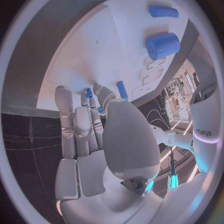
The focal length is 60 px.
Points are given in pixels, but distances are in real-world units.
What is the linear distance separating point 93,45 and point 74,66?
3.9 cm

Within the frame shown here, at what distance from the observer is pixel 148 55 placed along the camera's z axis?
99 mm

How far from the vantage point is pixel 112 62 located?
0.328ft

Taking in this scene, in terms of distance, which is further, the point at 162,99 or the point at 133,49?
the point at 162,99

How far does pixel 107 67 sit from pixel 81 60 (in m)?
0.048

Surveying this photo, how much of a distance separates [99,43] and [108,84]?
92mm

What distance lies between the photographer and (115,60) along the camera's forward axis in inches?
3.85

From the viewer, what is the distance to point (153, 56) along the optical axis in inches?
2.90

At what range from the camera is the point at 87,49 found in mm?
66

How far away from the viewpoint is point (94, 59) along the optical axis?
0.278 feet

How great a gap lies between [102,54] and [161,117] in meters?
0.906

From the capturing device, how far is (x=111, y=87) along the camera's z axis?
0.561ft

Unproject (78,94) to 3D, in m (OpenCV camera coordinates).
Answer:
(-0.078, -0.033, 0.143)

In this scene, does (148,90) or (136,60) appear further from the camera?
(148,90)

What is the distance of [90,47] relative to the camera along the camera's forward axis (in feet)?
0.213

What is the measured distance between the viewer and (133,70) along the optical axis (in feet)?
0.438

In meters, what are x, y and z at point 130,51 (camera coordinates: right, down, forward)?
(0.036, -0.084, 0.087)

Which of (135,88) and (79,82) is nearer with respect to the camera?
(79,82)

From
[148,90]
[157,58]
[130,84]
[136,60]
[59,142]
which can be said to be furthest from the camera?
[59,142]

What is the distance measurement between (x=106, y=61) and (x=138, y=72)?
0.099m

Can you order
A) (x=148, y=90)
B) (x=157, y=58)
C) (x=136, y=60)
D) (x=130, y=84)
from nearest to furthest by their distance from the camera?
1. (x=157, y=58)
2. (x=136, y=60)
3. (x=130, y=84)
4. (x=148, y=90)

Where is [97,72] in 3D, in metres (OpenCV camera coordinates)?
(-0.022, -0.060, 0.108)

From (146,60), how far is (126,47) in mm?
65
